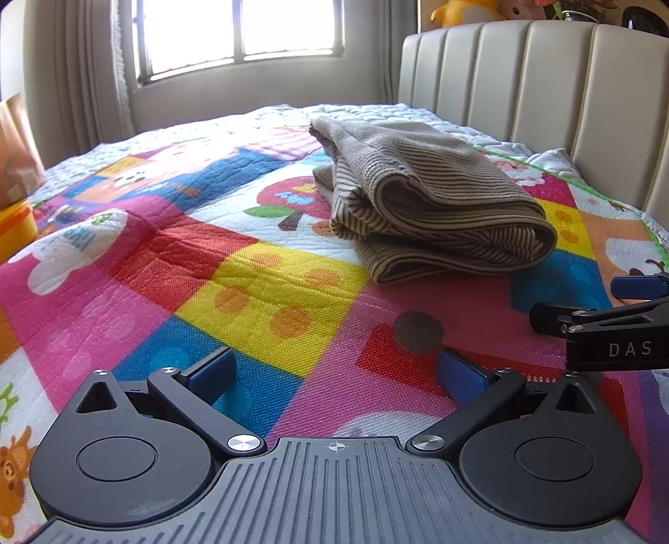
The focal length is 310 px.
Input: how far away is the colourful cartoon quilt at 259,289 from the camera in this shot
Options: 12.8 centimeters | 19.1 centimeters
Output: 19.1 centimeters
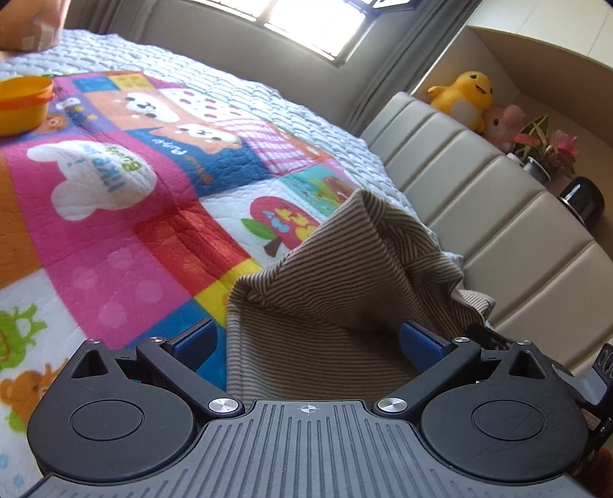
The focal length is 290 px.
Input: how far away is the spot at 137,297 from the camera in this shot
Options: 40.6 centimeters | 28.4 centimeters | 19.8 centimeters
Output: 19.8 centimeters
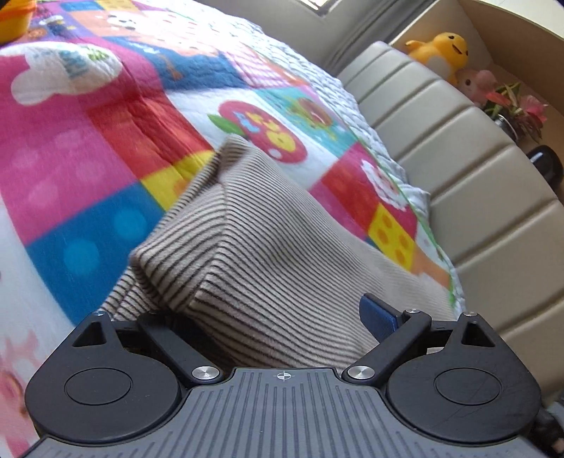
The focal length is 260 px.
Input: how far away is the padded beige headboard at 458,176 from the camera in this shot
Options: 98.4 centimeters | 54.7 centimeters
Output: 54.7 centimeters
